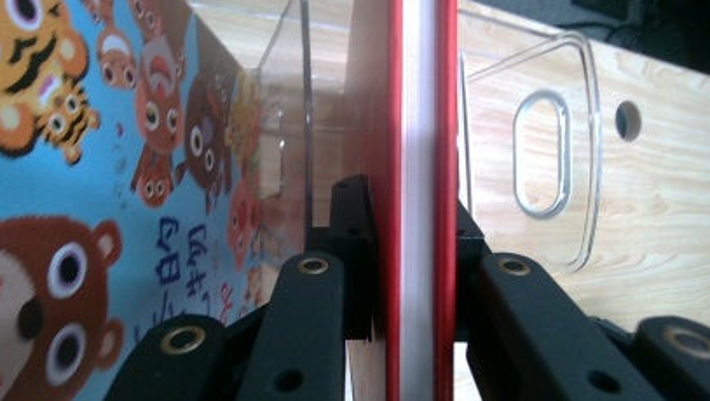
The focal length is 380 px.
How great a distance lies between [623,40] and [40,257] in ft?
6.181

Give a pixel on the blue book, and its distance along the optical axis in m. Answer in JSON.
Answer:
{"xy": [86, 168], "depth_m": 0.088}

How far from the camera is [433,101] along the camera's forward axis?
0.234 feet

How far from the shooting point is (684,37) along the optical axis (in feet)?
4.262

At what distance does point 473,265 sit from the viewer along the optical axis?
0.082 metres

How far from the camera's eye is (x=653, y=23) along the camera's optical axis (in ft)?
4.695

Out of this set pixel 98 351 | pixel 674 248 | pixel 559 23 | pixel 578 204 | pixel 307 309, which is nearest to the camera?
pixel 307 309

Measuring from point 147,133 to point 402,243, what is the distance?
0.300ft

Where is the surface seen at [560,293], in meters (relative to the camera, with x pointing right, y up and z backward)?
(0.036, -0.017, -0.067)

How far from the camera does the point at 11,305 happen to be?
0.069 meters

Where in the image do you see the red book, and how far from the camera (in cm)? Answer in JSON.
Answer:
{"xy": [419, 150], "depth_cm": 7.1}

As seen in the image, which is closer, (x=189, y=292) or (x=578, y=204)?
(x=189, y=292)

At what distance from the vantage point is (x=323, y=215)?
0.301m

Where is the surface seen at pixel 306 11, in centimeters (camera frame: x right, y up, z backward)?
(-2.2, 8.4, -16.7)

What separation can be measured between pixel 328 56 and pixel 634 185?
40.7cm

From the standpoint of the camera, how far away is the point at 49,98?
0.077m

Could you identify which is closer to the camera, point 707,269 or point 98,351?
point 98,351

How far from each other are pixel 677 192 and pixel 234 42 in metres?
0.571

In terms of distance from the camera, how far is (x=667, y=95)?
0.493 metres
